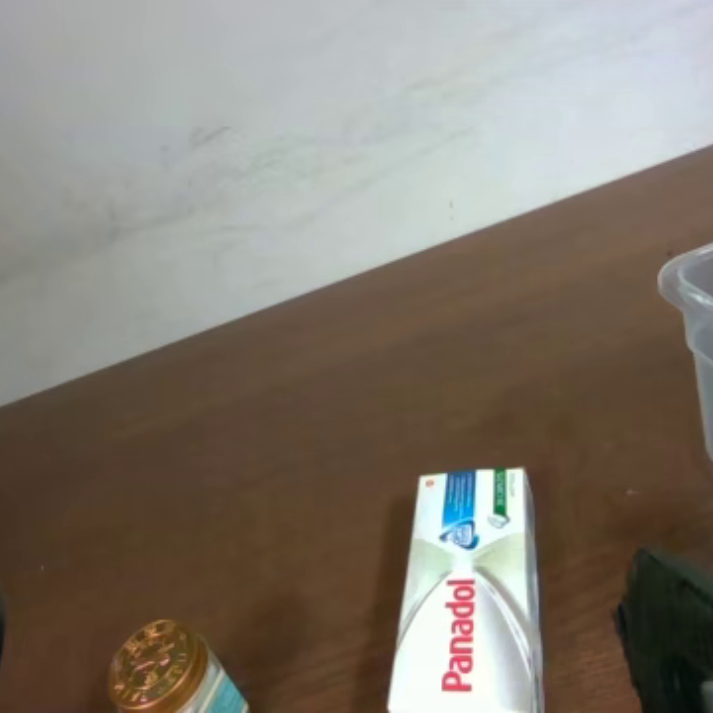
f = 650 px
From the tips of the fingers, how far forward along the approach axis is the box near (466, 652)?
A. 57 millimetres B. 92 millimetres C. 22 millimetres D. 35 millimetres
B.
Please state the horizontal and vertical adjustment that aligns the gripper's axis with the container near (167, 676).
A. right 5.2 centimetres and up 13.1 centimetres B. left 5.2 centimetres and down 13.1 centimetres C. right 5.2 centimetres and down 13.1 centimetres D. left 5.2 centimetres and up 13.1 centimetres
B.
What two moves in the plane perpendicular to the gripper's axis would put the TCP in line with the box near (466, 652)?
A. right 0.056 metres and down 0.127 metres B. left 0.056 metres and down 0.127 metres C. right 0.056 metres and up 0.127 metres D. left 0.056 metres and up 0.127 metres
A.
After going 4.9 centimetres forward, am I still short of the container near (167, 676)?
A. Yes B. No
A.
